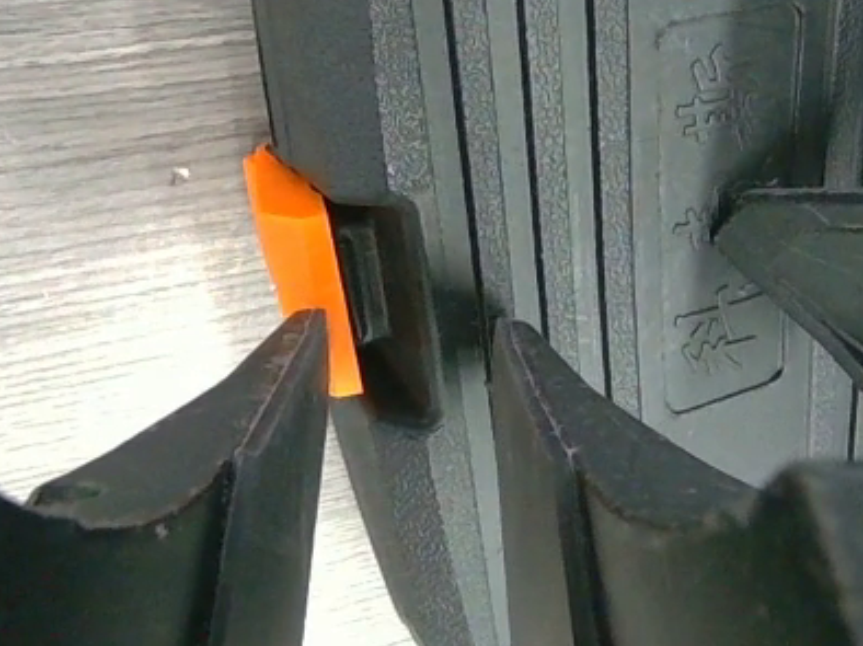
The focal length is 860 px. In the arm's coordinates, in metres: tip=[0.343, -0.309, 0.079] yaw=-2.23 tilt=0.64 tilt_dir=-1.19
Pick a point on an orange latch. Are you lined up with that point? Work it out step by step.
Orange latch: at (290, 209)
Spot straight below the gripper: (406, 331)
Error right in the image: about -0.019 m
Error up in the image: about 0.022 m
Image right, in the arm's axes = (cos(yaw), sin(yaw)) = (cos(-2.23), sin(-2.23)) = (-0.612, -0.790)
Image up, in the arm's axes = (-sin(yaw), cos(yaw)) = (0.790, -0.612)
Move = error right * image right + error up * image up = -0.019 * (-0.612, -0.790) + 0.022 * (0.790, -0.612) = (0.029, 0.002) m
Target = tip + move = (0.343, -0.309) + (0.029, 0.002) = (0.372, -0.307) m
Distance to move = sqrt(0.029^2 + 0.002^2) = 0.029 m
Lined up (within 0.02 m)? 0.029 >= 0.02, so no
